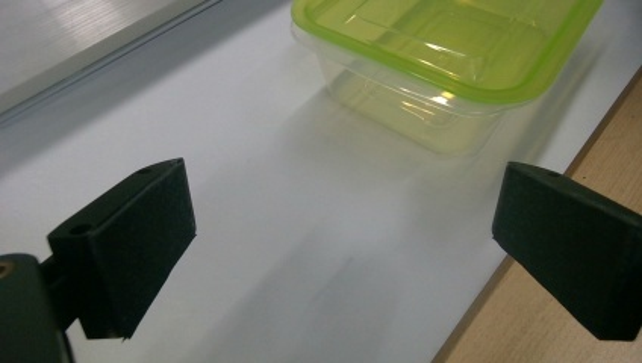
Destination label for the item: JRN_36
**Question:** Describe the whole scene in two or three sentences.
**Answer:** A clear plastic container with a yellow-green lid sits on a smooth white surface. Two dark gripper fingers reach in from the left and right, with nothing held between them. A light wood-coloured surface shows at the lower right.

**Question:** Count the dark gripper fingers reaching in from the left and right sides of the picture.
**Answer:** Two

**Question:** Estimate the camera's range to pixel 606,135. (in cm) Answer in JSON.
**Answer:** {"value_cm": 17.9}

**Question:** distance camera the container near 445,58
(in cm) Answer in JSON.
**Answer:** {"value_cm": 19.7}

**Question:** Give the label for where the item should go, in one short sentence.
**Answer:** The item should go to JRN_36.

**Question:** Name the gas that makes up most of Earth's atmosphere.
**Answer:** Nitrogen

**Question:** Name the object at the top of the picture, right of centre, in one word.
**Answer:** Container

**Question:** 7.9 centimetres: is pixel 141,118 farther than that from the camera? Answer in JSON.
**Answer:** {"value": true}

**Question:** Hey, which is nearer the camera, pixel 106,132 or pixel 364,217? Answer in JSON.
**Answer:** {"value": "pixel 364,217"}

